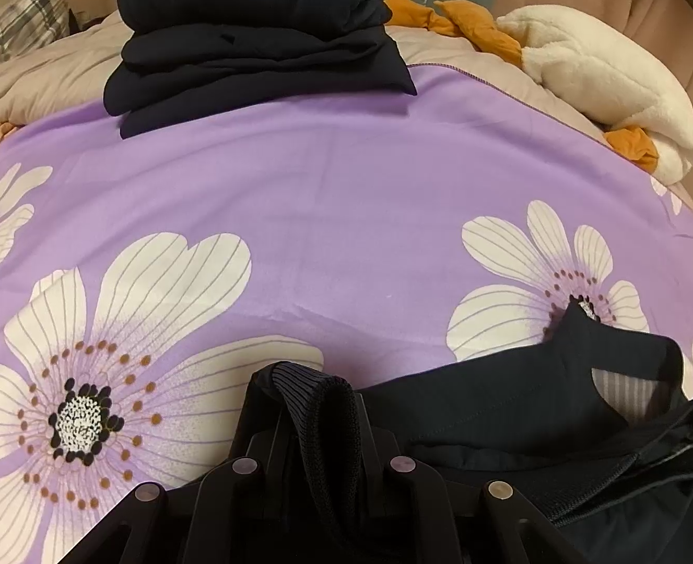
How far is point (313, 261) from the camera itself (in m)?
0.182

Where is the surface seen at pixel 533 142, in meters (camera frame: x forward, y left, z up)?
(0.297, -0.213, 0.163)

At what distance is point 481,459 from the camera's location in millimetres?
132

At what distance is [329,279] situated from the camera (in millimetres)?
177

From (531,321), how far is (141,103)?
380 mm

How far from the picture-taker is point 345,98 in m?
0.271

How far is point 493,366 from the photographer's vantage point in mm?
157

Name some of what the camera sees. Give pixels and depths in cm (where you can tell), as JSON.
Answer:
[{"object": "white plush toy", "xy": [601, 74]}, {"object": "dark navy garment", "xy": [507, 414], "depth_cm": 14.4}, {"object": "purple bedspread", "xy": [324, 215], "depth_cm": 20.4}]

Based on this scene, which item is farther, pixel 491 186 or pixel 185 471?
pixel 491 186

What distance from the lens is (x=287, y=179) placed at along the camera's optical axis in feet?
0.719

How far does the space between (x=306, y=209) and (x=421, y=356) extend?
0.379 ft

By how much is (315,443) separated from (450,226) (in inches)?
7.18

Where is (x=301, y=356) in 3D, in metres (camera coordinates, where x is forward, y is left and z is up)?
(0.150, 0.022, -0.036)

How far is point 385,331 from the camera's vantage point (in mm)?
165

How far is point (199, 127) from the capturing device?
9.47 inches

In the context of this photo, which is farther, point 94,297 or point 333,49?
point 333,49

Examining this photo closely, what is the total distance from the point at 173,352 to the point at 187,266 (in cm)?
5.2
